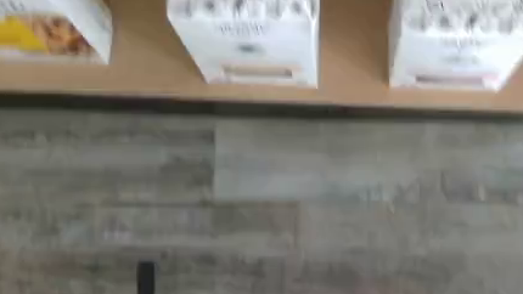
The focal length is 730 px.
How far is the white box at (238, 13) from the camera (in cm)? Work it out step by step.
Actual size ≈ 12.3 cm
Edges: (168, 10), (318, 18)
Size in pixels = √((318 - 168)² + (18 - 10)²) = 150 px
Depth = focal length × actual size / size in pixels = 730 × 12.3 / 150 = 59.9 cm
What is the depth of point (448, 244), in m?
0.838
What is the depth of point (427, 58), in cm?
68.4
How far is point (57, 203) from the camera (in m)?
0.832
